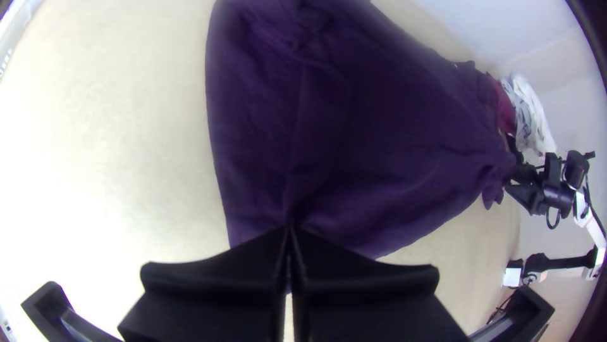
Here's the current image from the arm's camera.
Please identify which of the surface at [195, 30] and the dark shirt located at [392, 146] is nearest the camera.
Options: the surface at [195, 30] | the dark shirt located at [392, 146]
the surface at [195, 30]

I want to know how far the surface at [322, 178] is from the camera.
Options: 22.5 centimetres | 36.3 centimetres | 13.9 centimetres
13.9 centimetres

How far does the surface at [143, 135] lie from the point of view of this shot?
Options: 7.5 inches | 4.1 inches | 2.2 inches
4.1 inches

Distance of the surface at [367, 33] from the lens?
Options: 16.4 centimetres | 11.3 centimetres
16.4 centimetres

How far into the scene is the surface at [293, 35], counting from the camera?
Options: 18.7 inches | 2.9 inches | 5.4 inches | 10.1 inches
5.4 inches

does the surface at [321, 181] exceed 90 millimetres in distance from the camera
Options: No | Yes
Yes

